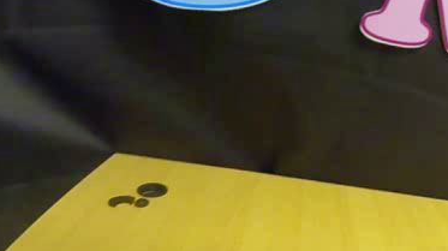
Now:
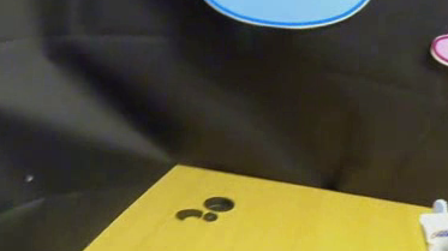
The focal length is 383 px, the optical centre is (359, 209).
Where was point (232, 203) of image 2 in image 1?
[165, 189]
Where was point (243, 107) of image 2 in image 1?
[174, 92]
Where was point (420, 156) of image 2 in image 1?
[354, 136]
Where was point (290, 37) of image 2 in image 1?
[217, 20]
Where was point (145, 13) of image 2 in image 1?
[81, 4]
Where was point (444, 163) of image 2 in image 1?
[380, 143]
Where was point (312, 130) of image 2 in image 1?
[243, 113]
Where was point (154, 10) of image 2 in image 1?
[89, 0]
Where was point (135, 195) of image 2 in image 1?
[71, 184]
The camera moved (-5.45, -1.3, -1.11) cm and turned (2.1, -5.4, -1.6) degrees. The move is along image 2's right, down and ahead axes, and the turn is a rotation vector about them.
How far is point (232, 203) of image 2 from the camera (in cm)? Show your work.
Same point in image 1: (165, 189)
Lens distortion: too large to triangulate
Estimated depth: about 64.5 cm
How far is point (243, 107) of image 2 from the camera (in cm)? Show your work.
Same point in image 1: (174, 92)
Lens distortion: too large to triangulate
Estimated depth: about 63.8 cm
